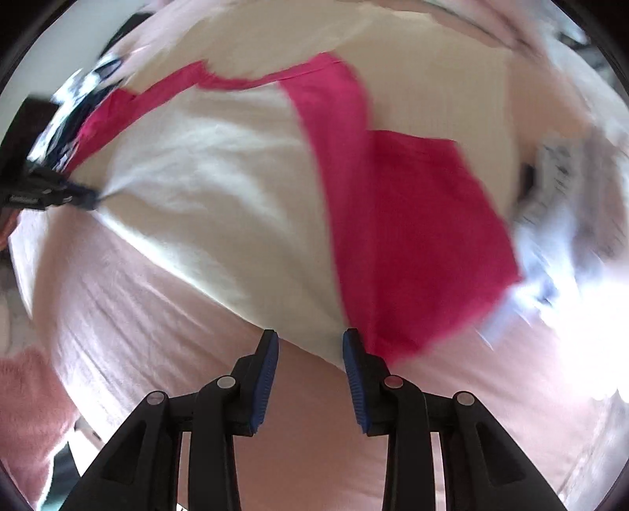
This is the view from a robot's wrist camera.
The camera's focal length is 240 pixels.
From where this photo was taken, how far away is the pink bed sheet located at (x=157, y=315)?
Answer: I'd say 16.3 cm.
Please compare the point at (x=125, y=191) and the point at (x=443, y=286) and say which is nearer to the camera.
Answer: The point at (x=443, y=286), by the look of it.
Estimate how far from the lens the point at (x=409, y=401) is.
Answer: I'd estimate 6.6 cm.
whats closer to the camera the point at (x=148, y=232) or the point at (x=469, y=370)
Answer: The point at (x=469, y=370), it seems.
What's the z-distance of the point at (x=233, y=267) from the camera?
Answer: Looks like 16.2 cm.
